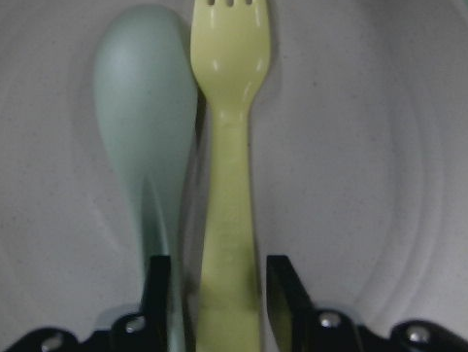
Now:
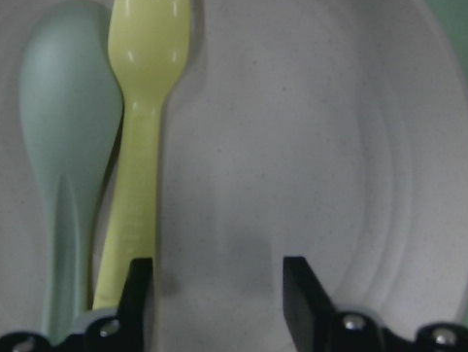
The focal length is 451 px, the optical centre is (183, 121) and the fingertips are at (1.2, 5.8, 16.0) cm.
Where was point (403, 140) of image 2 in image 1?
[434, 136]
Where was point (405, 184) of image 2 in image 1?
[436, 179]
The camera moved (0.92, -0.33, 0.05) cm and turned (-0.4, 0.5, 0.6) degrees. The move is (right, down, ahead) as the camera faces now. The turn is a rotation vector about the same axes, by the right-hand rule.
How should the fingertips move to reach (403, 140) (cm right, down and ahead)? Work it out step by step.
Match in image 1: (434, 136)
Lens distortion: small
Corrected for the turn = (434, 136) rotated by (0.4, -0.5, -0.6) degrees = (429, 130)
Parallax in x = 429 - 403 = 26 px
Pixels from centre = 429 - 183 = 246 px
Depth = (focal length * move right - pixels from centre * move ahead) / parallax = (451 * 0.92 - 246 * 0.05) / 26 = (414.92 - 12.3) / 26 = 402.62 / 26 = 15.5 cm
Right of the camera = (x - centre x) * depth / focal length = (403 - 183) * 15.5 / 451 = 7.6 cm
Down from the camera = (y - centre y) * depth / focal length = (140 - 121) * 15.5 / 451 = 0.7 cm
From the fingertips = (right, down, depth) - fingertips = (7.6, 0.7, 15.5) - (1.2, 5.8, 16.0) = (6.4, -5.1, -0.5) cm
Would closing now pinch that exact spot? no
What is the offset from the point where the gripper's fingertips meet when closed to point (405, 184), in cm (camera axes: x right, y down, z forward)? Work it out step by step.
Match in image 1: (436, 179)
Lens distortion: small
Corrected for the turn = (436, 179) rotated by (0.4, -0.5, -0.6) degrees = (431, 173)
Parallax in x = 431 - 405 = 26 px
Pixels from centre = 431 - 183 = 248 px
Depth = (focal length * move right - pixels from centre * move ahead) / parallax = (451 * 0.92 - 248 * 0.05) / 26 = (414.92 - 12.4) / 26 = 402.52 / 26 = 15.5 cm
Right of the camera = (x - centre x) * depth / focal length = (405 - 183) * 15.5 / 451 = 7.6 cm
Down from the camera = (y - centre y) * depth / focal length = (184 - 121) * 15.5 / 451 = 2.2 cm
From the fingertips = (right, down, depth) - fingertips = (7.6, 2.2, 15.5) - (1.2, 5.8, 16.0) = (6.4, -3.6, -0.5) cm
Would closing now pinch that exact spot? no
